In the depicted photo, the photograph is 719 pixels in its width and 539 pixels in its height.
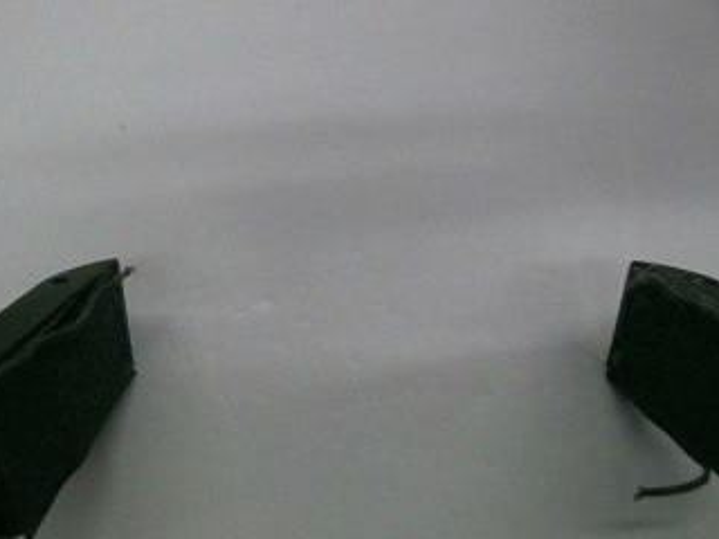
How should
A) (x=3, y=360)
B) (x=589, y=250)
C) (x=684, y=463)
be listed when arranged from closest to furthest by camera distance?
(x=3, y=360) → (x=684, y=463) → (x=589, y=250)

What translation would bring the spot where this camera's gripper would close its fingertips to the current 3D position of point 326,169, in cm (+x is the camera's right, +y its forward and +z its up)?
(-0.8, 0.1, 3.1)

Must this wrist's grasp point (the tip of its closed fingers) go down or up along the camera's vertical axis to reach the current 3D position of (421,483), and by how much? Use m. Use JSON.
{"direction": "down", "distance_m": 0.031}

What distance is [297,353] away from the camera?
9.7 cm

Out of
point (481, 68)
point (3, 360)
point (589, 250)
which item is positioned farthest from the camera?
point (481, 68)

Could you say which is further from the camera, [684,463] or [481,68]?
[481,68]

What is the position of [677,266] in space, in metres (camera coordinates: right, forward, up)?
(0.067, 0.109, 0.001)

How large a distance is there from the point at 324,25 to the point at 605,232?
0.091 metres

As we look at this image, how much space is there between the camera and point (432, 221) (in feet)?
0.364

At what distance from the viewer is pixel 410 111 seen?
124 mm

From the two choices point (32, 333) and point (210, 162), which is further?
point (210, 162)

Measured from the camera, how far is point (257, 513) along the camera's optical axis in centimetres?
8.5

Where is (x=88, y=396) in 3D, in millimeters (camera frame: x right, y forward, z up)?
(-40, 68, -19)

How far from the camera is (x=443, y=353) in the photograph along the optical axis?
0.098 m

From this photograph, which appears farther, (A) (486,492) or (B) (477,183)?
(B) (477,183)

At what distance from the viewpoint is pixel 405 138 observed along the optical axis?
12.0 centimetres

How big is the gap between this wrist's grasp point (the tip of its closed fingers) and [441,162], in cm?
3.8

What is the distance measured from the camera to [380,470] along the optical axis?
0.089 m

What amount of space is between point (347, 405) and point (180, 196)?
0.198 ft

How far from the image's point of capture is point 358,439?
0.297 feet

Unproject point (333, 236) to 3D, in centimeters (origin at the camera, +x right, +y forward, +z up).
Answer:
(-0.6, 10.8, 0.7)

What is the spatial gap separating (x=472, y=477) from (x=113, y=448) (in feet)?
0.211

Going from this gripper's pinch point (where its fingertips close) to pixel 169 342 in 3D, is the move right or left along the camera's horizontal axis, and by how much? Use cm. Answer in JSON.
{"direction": "left", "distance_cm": 3.9}

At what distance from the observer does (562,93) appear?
12.9cm

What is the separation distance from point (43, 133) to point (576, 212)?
129 mm

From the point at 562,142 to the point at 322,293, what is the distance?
0.229 ft

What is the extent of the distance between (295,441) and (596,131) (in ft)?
0.333
